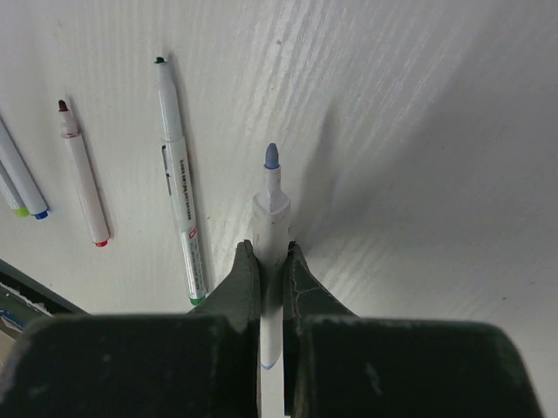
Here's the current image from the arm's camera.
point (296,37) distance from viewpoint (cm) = 10.3
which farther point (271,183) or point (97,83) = point (97,83)
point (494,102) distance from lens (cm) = 9.2
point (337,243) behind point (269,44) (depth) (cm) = 3.2
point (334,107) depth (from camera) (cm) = 11.0
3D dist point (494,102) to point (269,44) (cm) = 6.8
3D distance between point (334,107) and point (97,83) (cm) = 10.4
